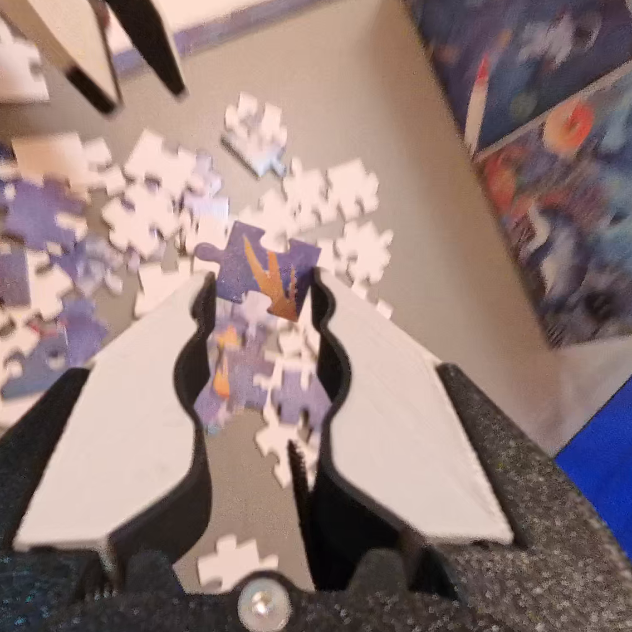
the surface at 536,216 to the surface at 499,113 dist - 3 inches
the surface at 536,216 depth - 13 inches
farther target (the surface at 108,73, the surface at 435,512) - The surface at 108,73
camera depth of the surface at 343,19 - 12 inches
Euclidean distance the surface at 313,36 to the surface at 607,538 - 13 inches
